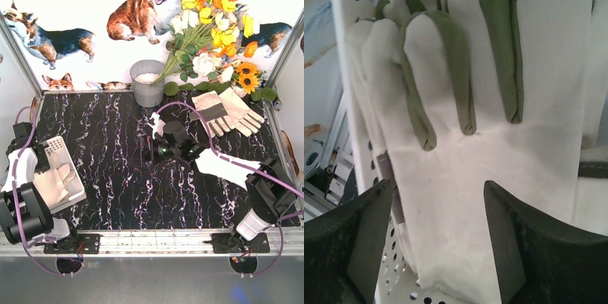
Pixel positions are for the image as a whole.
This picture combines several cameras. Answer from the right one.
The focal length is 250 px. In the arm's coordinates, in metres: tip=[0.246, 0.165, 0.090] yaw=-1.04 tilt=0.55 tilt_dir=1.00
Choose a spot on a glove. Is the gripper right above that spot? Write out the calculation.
Glove: pixel (482, 158)
Going straight down, the gripper lands at: (455, 157)
Offset right in the picture ≈ 0.021 m
Offset up in the picture ≈ 0.000 m
Picture right, in the arm's axes = (cos(yaw), sin(yaw)) = (cos(-1.04), sin(-1.04)) = (0.506, -0.862)
Picture up, in the arm's axes = (-sin(yaw), cos(yaw)) = (0.862, 0.506)
Move = offset right × picture right + offset up × picture up = 0.021 × (0.506, -0.862) + 0.000 × (0.862, 0.506) = (0.011, -0.018) m
New position = tip + move = (0.246, 0.165) + (0.011, -0.018) = (0.257, 0.147) m
Length of the move = √(0.011² + (-0.018)²) = 0.021 m
Lined up (within 0.02 m)? 0.021 ≥ 0.02, so no
